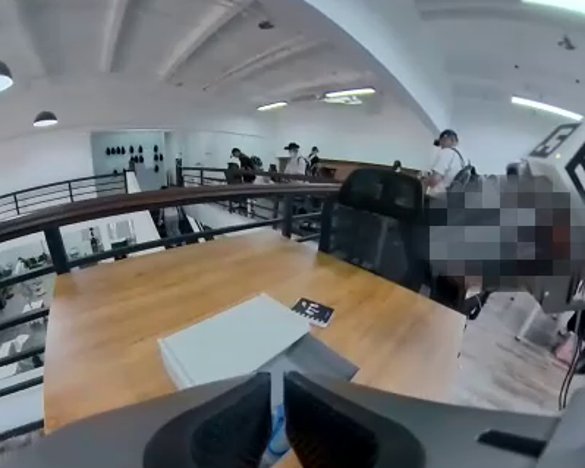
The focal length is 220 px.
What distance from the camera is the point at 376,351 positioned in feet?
1.455

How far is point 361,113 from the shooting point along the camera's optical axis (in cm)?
532.9

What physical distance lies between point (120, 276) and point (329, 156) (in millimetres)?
5992

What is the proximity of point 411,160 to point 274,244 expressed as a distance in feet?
17.177

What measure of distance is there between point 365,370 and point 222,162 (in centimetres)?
656.5

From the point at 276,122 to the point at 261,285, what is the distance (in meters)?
6.784

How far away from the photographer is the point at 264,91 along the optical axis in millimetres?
5594

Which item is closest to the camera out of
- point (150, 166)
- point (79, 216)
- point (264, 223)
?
point (79, 216)

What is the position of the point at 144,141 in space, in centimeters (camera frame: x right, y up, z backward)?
(-398.4, 267.9, -525.9)

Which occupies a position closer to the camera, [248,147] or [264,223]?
[264,223]

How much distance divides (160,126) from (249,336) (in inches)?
250.02

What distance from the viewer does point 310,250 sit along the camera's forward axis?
1.011 m

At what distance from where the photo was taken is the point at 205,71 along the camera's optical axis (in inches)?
173.05

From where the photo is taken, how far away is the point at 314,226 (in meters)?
3.837

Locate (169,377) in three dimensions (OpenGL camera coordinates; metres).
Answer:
(-0.226, -0.258, -0.314)

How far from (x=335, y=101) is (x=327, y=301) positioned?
6097 millimetres

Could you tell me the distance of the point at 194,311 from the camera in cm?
50.2

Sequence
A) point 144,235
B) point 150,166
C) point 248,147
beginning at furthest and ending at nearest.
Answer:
point 248,147 > point 150,166 > point 144,235

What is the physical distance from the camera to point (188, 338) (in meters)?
0.327

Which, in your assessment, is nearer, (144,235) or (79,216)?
(79,216)

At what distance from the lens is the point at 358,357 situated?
0.424m

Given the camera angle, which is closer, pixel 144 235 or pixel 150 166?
pixel 144 235

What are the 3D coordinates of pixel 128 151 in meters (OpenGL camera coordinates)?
(-4.326, 2.364, -5.015)
